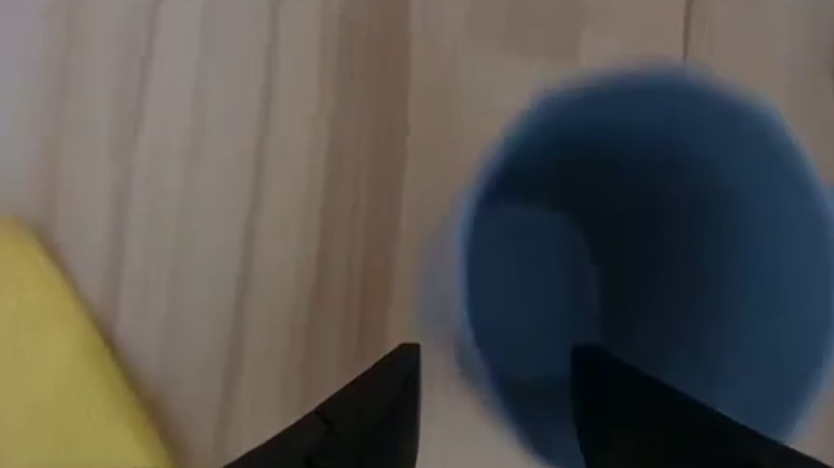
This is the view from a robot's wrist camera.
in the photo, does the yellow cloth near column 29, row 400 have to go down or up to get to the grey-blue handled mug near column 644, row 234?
up
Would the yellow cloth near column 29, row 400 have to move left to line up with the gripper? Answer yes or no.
no
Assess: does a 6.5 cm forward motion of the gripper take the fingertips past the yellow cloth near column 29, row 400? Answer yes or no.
yes
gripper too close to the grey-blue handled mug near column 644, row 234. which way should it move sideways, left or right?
left
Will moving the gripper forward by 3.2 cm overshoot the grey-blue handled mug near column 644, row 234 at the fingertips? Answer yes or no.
no
